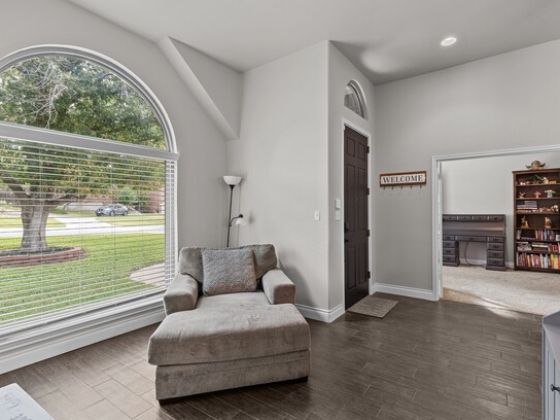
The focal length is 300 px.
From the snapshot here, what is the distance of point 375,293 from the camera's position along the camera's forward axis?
4.29 meters

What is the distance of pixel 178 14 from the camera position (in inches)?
110

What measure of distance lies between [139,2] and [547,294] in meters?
6.12

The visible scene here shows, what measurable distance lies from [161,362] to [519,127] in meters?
4.31

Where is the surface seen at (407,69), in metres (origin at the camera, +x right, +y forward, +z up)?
(1.69, 3.86, 1.87)

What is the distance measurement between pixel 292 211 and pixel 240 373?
6.23 feet

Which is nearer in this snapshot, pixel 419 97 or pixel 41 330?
pixel 41 330

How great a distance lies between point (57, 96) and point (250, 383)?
9.58 feet

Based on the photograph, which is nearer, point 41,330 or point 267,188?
point 41,330

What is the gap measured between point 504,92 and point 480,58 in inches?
20.6

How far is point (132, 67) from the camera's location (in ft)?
10.1

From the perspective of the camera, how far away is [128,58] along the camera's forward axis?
306cm

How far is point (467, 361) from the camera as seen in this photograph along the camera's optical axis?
93.6 inches

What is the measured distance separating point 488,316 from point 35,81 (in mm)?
5114

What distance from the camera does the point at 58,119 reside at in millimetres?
2693

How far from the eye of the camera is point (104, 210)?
2988 mm

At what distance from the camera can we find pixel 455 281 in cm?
499

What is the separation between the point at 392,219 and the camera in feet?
14.1

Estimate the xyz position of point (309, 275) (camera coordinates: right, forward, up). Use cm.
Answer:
(34, 338, -74)

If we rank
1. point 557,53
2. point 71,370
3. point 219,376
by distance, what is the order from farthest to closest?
1. point 557,53
2. point 71,370
3. point 219,376

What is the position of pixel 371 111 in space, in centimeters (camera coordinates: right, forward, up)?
(135, 431, 145)

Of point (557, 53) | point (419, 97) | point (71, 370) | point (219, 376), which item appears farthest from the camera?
point (419, 97)

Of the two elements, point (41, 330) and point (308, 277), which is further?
point (308, 277)
